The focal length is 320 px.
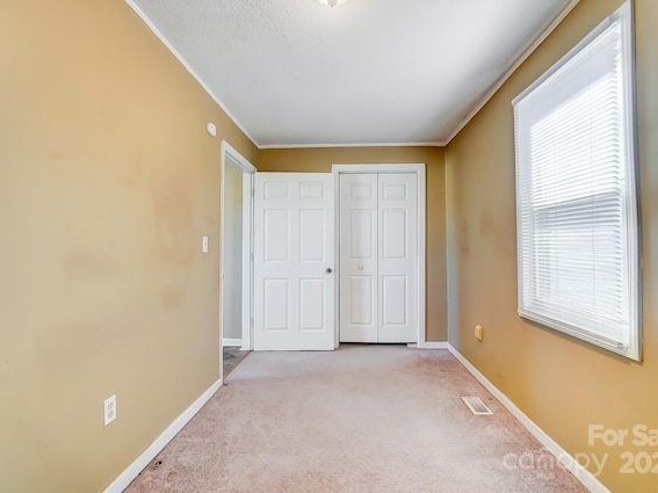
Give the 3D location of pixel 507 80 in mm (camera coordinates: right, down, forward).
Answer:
(1208, -1120, 2121)

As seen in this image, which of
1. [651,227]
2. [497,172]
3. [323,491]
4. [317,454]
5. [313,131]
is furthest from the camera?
[313,131]

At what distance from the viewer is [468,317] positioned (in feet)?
9.59

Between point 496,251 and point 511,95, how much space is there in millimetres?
1062

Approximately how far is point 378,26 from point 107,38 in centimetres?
128

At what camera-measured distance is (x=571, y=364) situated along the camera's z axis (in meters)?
1.52

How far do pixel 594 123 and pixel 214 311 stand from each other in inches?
102

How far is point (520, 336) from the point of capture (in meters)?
1.98

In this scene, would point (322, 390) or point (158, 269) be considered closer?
point (158, 269)

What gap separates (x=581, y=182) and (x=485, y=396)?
1671 millimetres

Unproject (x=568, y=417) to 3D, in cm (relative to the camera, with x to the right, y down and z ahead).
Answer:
(118, 84, 155)

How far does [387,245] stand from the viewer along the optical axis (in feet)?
12.1

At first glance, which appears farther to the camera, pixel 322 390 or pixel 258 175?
pixel 258 175

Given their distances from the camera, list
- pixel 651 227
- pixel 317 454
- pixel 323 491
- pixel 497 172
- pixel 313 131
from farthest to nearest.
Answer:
pixel 313 131 > pixel 497 172 > pixel 317 454 > pixel 323 491 > pixel 651 227

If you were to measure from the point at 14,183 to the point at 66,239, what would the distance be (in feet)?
0.83

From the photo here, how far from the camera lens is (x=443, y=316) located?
3541 mm

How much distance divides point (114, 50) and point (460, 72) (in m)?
1.98

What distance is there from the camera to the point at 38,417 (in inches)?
43.9

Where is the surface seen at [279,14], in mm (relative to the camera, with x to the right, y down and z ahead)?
(-248, -1164, 1605)

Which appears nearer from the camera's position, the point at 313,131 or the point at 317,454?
the point at 317,454

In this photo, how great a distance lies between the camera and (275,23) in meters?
1.67

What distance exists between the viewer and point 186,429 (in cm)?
198

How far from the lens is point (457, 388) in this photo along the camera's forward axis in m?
2.49
